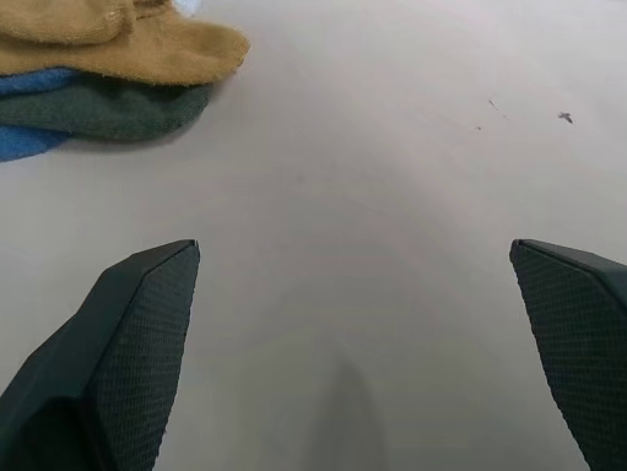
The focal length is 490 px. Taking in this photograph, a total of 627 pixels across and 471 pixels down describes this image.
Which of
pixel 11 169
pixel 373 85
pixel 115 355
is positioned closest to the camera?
pixel 115 355

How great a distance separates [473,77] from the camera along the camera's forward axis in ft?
0.840

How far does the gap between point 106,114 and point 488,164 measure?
167 mm

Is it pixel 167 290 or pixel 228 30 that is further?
pixel 228 30

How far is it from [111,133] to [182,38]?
2.63 inches

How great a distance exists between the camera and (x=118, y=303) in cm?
6.9

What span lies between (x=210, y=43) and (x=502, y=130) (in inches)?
5.80

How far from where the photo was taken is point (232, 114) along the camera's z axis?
0.717 feet

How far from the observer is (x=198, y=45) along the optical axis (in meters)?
0.232

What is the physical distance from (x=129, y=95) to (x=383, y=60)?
0.441 ft

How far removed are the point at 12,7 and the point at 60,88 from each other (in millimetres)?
43

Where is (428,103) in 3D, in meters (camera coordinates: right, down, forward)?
(0.057, -0.066, 0.237)

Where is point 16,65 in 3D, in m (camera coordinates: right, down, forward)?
(-0.124, -0.071, 0.196)

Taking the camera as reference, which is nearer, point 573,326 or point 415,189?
point 573,326

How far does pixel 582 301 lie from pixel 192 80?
0.189 metres

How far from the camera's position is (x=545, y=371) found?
0.291 ft

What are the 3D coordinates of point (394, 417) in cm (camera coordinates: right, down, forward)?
(2.2, 4.9, 13.1)

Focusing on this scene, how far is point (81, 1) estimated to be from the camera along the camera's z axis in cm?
21.5

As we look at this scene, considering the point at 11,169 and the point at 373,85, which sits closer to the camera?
the point at 11,169

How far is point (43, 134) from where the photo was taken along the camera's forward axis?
0.647 ft

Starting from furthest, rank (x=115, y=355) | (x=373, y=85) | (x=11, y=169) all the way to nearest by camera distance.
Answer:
(x=373, y=85) > (x=11, y=169) > (x=115, y=355)

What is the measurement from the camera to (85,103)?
202 millimetres

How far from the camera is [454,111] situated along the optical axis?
9.25 inches
